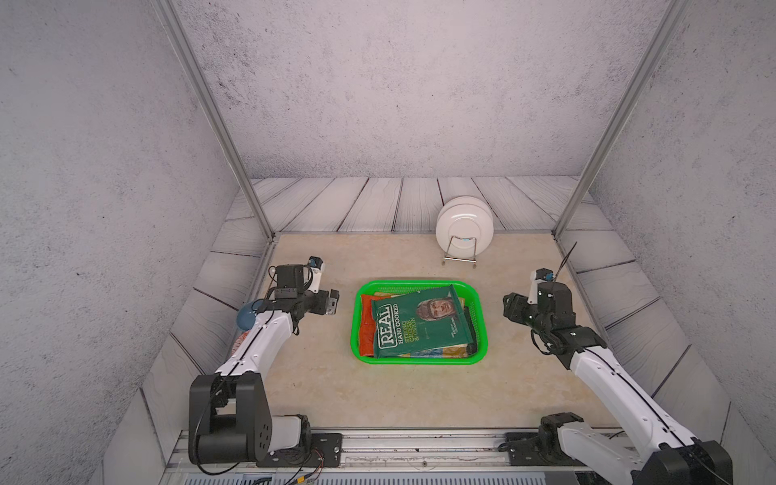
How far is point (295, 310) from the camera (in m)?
0.64
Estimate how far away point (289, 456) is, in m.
0.68
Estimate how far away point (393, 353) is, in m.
0.80
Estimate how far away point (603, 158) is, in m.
0.98
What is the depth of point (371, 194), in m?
1.13
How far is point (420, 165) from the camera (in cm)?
103.6
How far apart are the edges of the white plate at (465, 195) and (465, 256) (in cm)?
21.3
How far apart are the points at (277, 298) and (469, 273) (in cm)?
68.1
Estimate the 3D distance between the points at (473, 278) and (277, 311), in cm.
71.3
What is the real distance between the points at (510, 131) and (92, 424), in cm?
120.3
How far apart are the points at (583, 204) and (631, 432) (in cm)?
86.0
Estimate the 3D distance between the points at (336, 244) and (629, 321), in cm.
101.1
